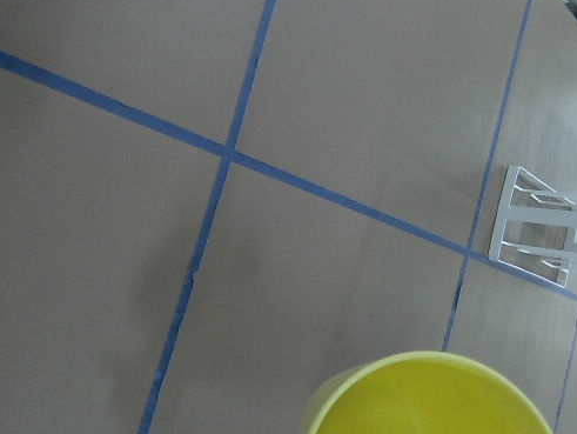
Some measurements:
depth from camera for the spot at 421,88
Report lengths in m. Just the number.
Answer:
0.604
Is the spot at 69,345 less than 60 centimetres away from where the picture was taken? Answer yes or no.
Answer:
Yes.
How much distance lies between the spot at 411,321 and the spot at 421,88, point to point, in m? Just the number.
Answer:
0.264
